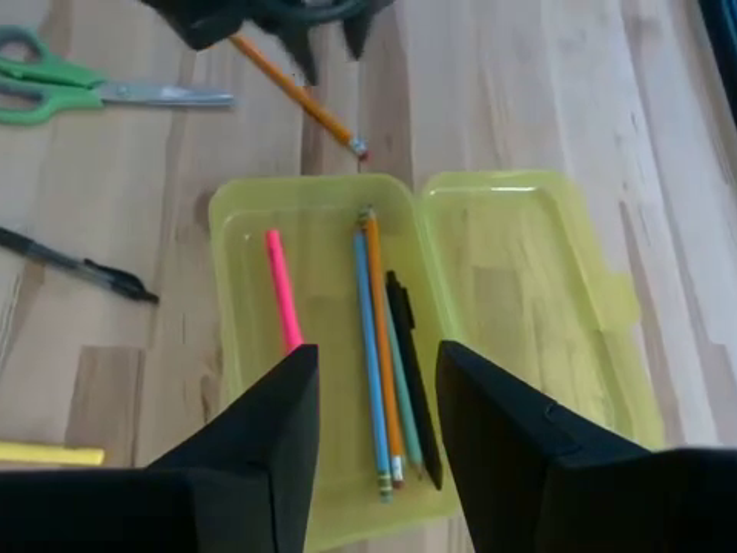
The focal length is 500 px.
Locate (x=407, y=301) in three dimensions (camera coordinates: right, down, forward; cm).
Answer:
(2.6, 1.7, 34.6)

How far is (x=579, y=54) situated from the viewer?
475 mm

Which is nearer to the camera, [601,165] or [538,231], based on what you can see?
[538,231]

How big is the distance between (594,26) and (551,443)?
21.17 inches

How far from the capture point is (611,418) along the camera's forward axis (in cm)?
36.0

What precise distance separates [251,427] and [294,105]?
0.358 metres

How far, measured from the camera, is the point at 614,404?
364 mm

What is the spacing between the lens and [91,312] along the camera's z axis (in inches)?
11.85

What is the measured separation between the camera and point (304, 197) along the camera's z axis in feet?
1.182

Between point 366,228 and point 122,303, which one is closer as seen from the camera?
point 122,303

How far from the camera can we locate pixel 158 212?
332 mm

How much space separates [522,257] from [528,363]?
81 millimetres

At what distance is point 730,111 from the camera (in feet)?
1.618

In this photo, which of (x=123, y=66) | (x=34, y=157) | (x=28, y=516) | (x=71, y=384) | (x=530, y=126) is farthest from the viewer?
(x=530, y=126)

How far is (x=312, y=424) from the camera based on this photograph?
8.8 cm

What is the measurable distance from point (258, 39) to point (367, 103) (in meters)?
0.104

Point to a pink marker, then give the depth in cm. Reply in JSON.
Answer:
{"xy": [283, 292], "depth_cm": 32.0}

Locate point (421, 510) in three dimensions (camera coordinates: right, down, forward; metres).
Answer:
(0.032, 0.143, 0.306)

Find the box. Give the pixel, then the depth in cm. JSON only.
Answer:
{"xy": [419, 332], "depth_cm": 34.4}
